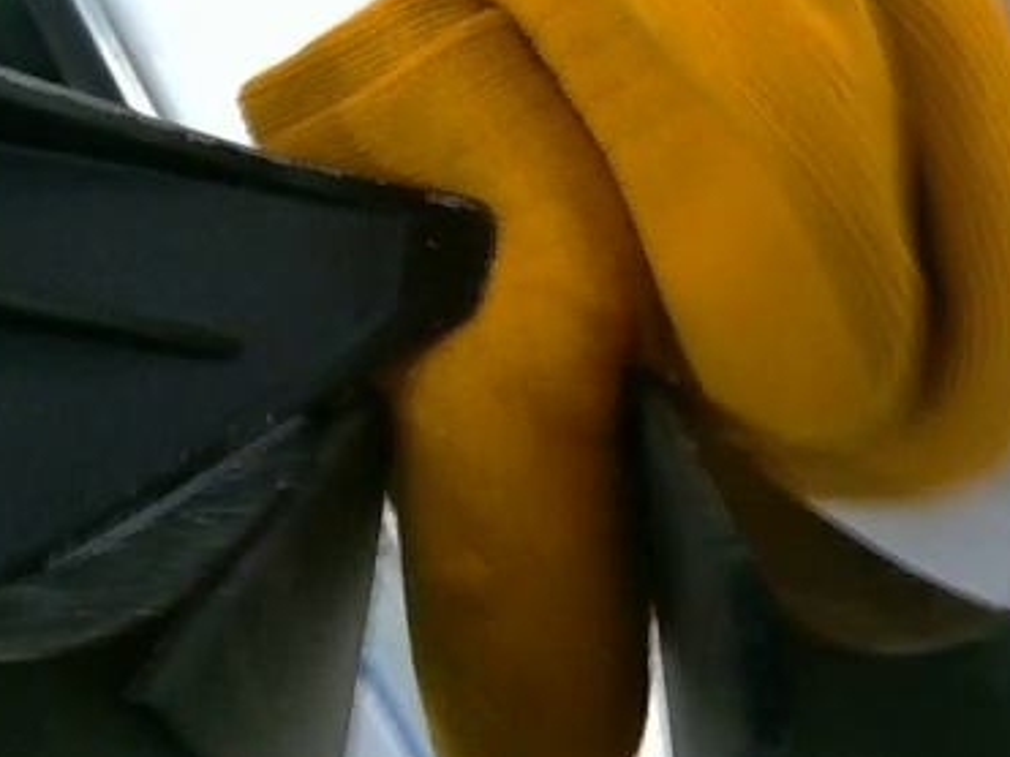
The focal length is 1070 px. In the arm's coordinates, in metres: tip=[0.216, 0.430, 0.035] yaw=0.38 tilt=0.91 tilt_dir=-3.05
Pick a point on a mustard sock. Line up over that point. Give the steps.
Mustard sock: at (701, 34)
Spot straight below the gripper: (627, 335)
Offset right in the image ≈ 0.026 m
Offset up in the image ≈ 0.063 m
Image right, in the arm's axes = (cos(yaw), sin(yaw)) = (cos(0.38), sin(0.38)) = (0.929, 0.371)
Image up, in the arm's axes = (-sin(yaw), cos(yaw)) = (-0.371, 0.929)
Move = offset right × image right + offset up × image up = 0.026 × (0.929, 0.371) + 0.063 × (-0.371, 0.929) = (0.001, 0.068) m
Goal = tip + move = (0.216, 0.430) + (0.001, 0.068) = (0.217, 0.498) m
Length of the move = √(0.001² + 0.068²) = 0.068 m
Lined up before moving (within 0.02 m)? 0.068 ≥ 0.02, so no
